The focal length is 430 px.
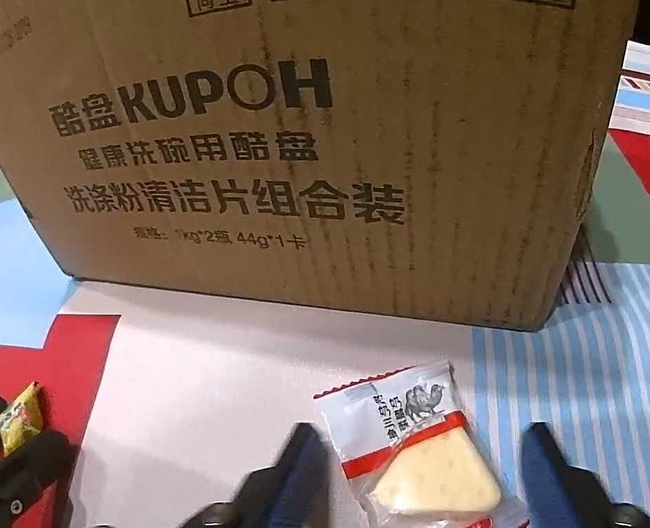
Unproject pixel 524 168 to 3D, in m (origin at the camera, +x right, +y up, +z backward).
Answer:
(0.044, 0.023, -0.088)

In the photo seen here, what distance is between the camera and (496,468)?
104mm

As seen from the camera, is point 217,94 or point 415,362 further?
point 415,362

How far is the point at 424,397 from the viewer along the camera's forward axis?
11.7 centimetres

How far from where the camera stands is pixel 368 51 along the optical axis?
0.264 feet

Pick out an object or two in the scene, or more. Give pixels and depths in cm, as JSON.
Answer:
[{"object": "cheese packet", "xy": [425, 470], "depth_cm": 10.2}]

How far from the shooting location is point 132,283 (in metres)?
0.183

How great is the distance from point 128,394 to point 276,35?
131 millimetres

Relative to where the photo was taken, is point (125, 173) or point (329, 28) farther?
point (125, 173)

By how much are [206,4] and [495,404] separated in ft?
0.440

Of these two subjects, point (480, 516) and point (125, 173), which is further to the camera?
point (125, 173)

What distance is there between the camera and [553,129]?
0.078m

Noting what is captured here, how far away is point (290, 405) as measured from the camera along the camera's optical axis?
13.2cm

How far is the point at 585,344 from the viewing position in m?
0.124

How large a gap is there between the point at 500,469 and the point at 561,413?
0.090 feet

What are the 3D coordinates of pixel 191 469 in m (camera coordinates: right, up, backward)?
(-0.046, -0.063, -0.122)

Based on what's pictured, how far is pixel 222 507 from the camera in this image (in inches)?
3.07

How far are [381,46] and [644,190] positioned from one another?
0.186 meters
